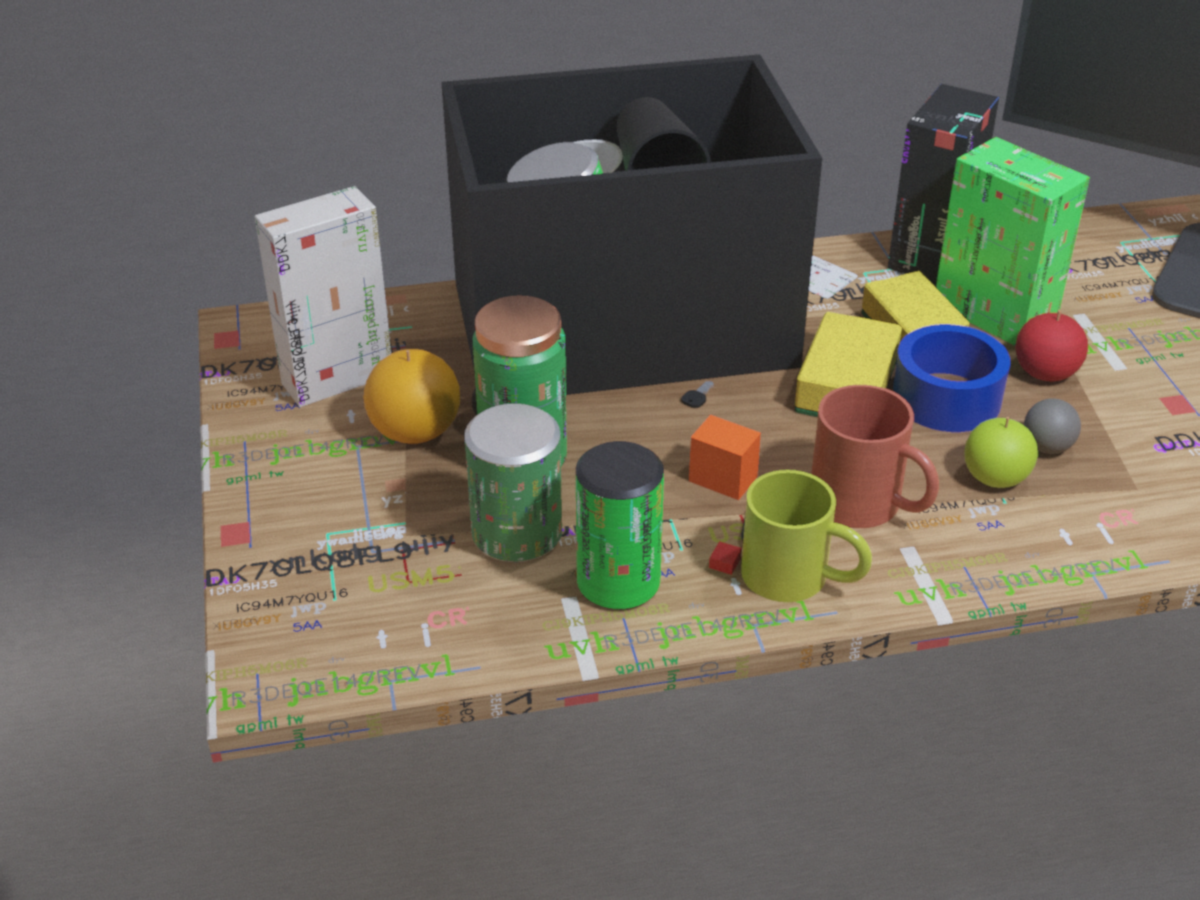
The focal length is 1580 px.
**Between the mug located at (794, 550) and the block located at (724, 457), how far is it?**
0.14 metres

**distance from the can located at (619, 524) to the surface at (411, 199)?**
2.25 metres

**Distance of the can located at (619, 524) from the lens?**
1.17 metres

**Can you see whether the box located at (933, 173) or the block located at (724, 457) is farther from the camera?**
the box

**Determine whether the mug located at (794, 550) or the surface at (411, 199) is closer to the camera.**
the mug located at (794, 550)

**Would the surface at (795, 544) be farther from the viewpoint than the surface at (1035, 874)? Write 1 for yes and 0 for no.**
0

